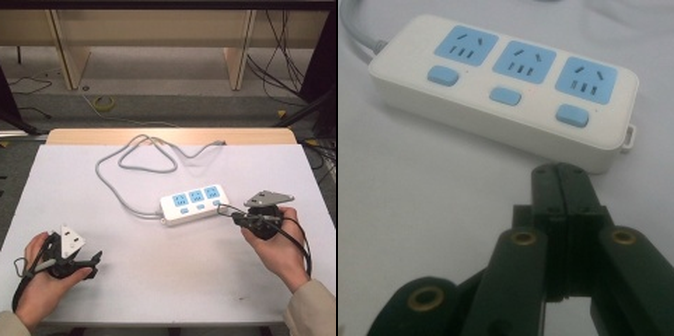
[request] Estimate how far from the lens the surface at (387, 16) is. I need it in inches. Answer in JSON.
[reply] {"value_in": 10.8}
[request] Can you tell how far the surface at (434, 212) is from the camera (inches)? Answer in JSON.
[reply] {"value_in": 7.1}
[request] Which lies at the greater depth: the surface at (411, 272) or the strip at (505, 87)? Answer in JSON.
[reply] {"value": "strip at (505, 87)"}
